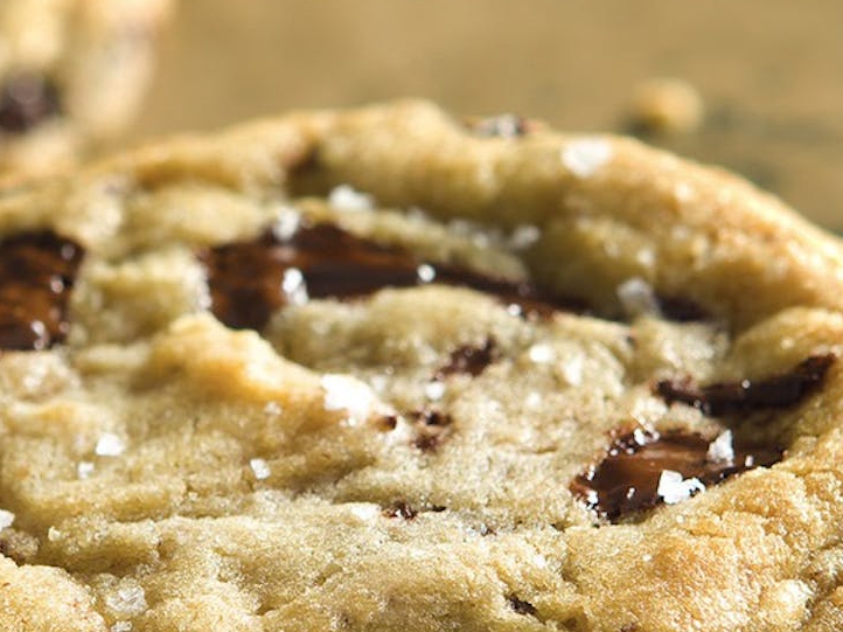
What's the straight distance from the melted chocolate chunk at 335,275 over to the chocolate chip cookie at 332,553? Tell me briefly. Best guess: 3.0 centimetres.
I want to know how far the chocolate chip cookie at 332,553 is from the camera. Tell me briefly. 17.4 centimetres or so.
